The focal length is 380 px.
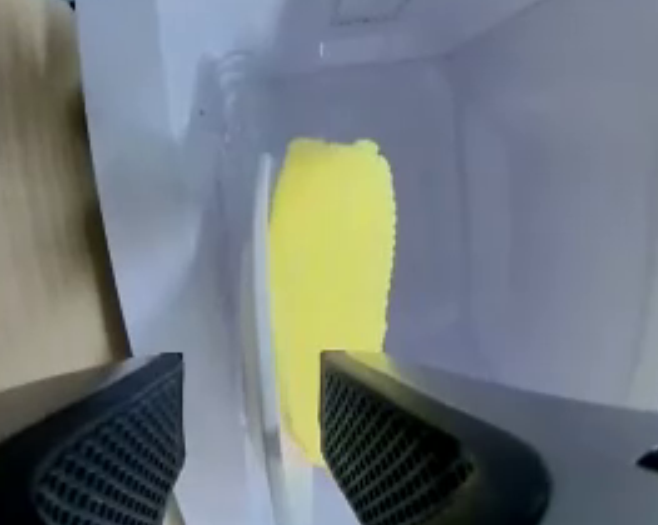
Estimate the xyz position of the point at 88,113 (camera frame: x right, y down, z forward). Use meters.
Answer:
(-0.072, -0.043, 0.093)

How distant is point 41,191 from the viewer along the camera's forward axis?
89 millimetres

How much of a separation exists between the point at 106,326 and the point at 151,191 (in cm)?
5.6

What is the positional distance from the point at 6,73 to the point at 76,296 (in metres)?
0.072

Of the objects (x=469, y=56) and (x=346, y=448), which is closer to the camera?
(x=346, y=448)

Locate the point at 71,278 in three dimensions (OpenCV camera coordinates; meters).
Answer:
(-0.080, 0.009, 0.104)

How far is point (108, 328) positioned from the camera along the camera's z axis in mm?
125

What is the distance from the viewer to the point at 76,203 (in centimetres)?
10.6

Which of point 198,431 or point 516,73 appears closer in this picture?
point 198,431

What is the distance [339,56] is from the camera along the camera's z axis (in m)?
0.282

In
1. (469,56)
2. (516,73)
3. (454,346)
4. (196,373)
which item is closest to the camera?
(196,373)

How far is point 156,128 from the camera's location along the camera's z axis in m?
0.097

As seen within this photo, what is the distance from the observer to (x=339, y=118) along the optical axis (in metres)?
0.319

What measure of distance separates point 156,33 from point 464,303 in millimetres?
375

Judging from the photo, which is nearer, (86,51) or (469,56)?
(86,51)

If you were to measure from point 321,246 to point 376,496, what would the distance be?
0.070 metres

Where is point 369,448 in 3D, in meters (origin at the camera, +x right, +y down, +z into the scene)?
(0.010, 0.045, 0.091)

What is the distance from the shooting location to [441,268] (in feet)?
1.247

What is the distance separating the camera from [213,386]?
0.438ft

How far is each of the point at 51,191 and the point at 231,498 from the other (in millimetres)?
140

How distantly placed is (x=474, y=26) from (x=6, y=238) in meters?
0.298

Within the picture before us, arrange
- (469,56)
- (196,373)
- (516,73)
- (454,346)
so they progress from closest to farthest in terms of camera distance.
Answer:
(196,373)
(516,73)
(469,56)
(454,346)

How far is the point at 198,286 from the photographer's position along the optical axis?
12.1 centimetres
